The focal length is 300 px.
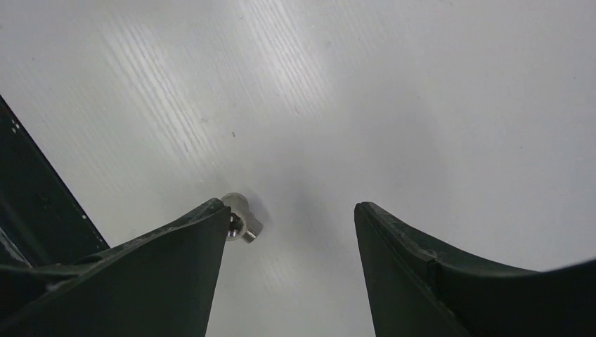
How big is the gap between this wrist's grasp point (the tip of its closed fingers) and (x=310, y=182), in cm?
12.2

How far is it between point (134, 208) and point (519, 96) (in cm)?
36.0

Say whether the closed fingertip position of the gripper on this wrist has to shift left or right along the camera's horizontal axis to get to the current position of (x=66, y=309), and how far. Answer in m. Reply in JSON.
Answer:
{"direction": "left", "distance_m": 0.035}

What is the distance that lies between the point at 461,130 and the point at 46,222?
37.4cm

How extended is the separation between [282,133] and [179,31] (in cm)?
11.4

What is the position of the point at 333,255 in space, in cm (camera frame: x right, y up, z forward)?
(3.6, -8.4, 28.7)

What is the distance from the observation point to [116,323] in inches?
2.38

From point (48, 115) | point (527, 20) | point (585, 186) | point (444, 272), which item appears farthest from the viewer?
point (585, 186)

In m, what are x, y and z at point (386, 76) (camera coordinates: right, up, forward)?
(0.078, 0.078, 0.259)

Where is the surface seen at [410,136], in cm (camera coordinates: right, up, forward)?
(10.4, 2.8, 27.3)

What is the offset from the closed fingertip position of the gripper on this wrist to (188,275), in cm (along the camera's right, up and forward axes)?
(-3.1, -1.6, -5.4)

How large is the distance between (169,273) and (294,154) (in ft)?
0.62

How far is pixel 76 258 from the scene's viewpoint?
0.26 metres

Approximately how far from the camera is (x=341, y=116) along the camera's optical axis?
0.857ft

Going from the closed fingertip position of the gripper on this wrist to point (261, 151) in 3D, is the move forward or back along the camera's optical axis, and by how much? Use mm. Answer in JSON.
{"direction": "forward", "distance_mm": 111}

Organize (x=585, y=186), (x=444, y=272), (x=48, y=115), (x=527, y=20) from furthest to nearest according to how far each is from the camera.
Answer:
(x=585, y=186)
(x=527, y=20)
(x=48, y=115)
(x=444, y=272)

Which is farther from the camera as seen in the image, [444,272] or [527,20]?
[527,20]

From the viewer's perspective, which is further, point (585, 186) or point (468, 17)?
point (585, 186)

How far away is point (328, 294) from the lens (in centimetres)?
29.6

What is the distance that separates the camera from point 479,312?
0.05m

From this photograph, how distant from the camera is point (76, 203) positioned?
0.836 feet

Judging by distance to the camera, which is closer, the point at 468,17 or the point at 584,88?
the point at 468,17

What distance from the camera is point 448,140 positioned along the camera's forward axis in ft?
0.91

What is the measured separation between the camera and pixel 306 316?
299 mm

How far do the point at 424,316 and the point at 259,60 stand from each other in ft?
0.72

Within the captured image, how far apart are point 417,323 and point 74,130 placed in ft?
0.91

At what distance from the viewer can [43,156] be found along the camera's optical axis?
24.4cm
